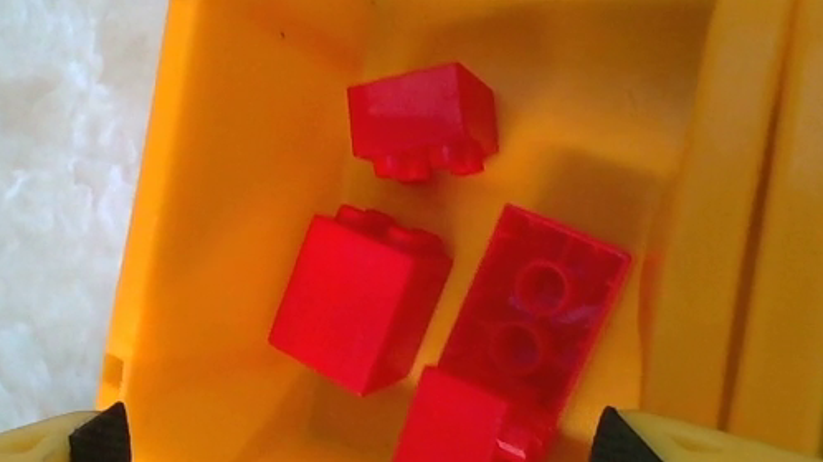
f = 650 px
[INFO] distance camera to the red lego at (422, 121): 16.4 cm
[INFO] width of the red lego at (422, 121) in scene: 4.1 cm
